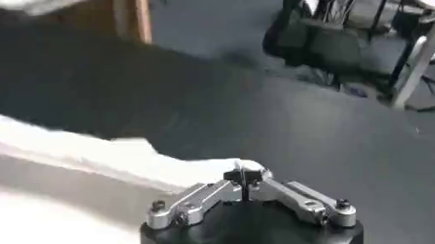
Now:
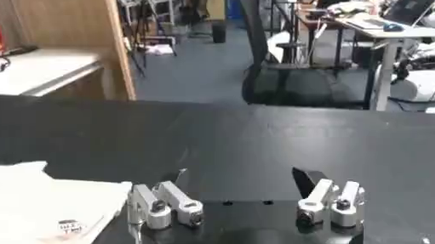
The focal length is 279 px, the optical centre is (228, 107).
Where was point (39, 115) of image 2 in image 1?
[27, 40]
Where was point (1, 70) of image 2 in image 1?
out of view
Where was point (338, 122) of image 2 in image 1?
[356, 115]
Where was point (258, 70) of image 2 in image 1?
[285, 20]
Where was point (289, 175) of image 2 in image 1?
[284, 178]
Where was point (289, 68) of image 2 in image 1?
[320, 26]
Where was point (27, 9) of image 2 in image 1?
out of view
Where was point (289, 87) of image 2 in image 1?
[316, 49]
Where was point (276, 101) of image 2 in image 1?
[297, 59]
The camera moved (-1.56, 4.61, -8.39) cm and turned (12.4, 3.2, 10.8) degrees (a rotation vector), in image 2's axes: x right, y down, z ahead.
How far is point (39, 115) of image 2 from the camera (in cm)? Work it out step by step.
In image 1: (27, 40)
Lens distortion: small
Without the rotation = (27, 40) rotated by (-12.4, -3.2, -10.8) degrees = (2, 141)
Parallax in x = 2 − 39 = -37 px
Pixels from centre = 2 − 228 = -226 px
Depth = (focal length × move right − pixels from centre × move ahead) ÷ parallax = (279 × (-1.56) − (-226) × (-8.39)) ÷ (-37) = (-435.24 − 1896.14) ÷ (-37) = -2331.38 ÷ (-37) = 63.0 cm
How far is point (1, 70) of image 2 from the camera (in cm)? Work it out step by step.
In image 1: out of view, so can't triangulate
Depth by eye ≈ 100.9 cm
